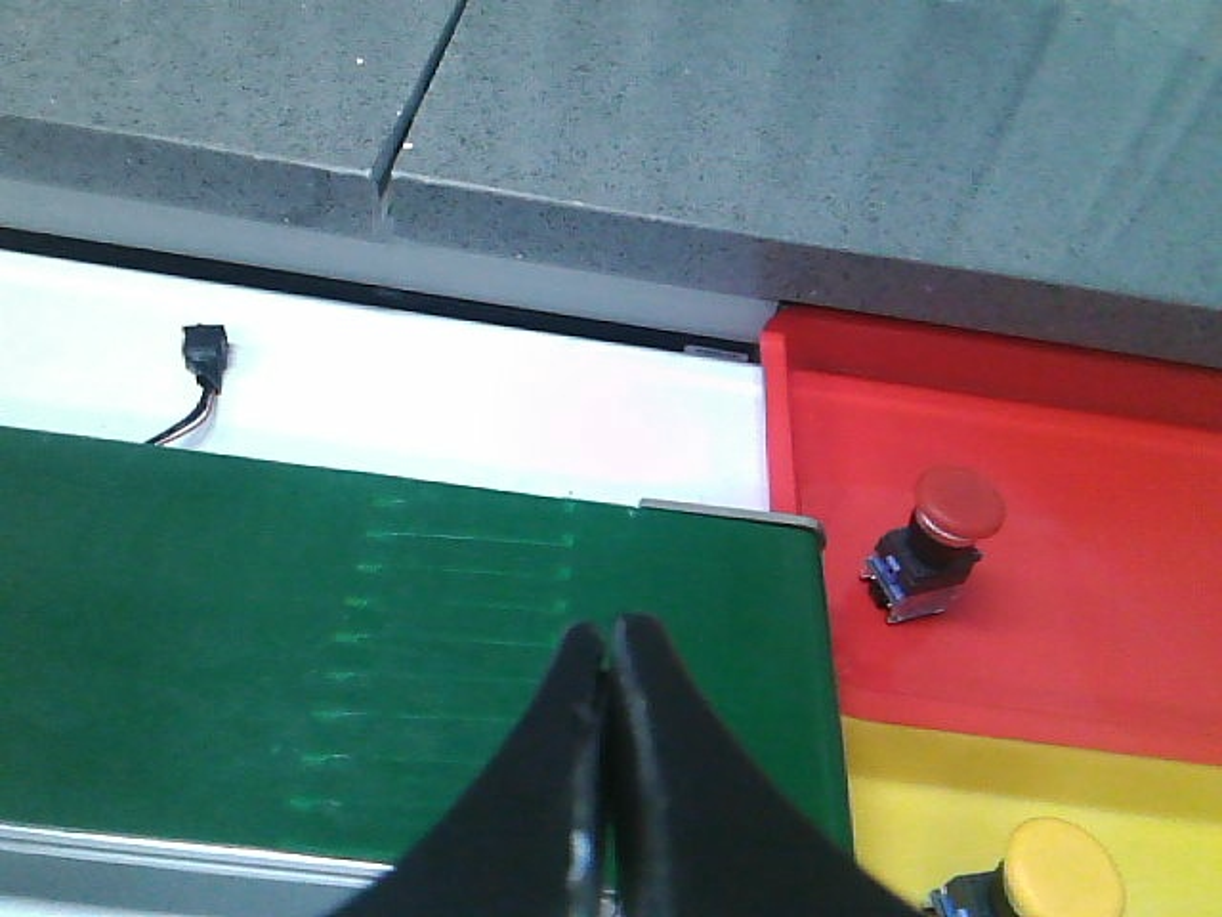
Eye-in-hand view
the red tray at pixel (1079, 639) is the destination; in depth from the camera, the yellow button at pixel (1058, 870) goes farther
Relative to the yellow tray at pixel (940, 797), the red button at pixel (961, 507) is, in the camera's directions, 13 mm right, 118 mm up and 9 mm forward.
